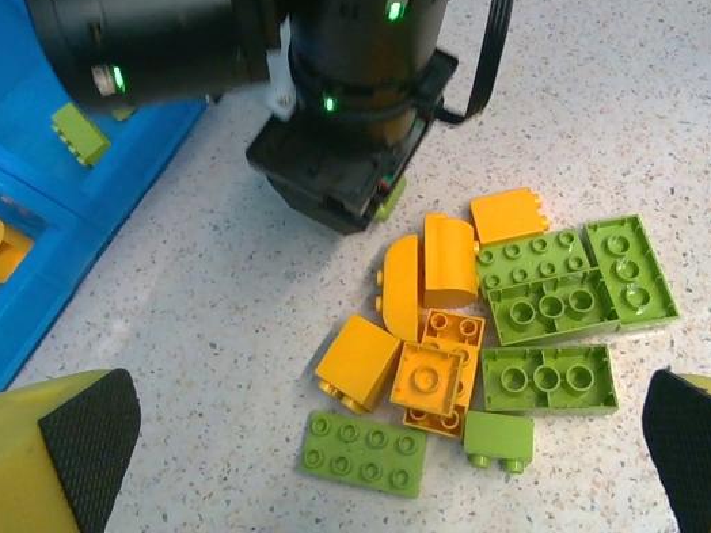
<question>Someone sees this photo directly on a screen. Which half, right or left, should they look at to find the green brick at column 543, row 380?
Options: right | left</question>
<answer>right</answer>
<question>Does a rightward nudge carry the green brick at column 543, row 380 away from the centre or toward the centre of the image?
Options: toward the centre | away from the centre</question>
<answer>away from the centre</answer>
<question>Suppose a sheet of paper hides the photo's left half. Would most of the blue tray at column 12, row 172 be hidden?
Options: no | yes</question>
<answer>yes</answer>
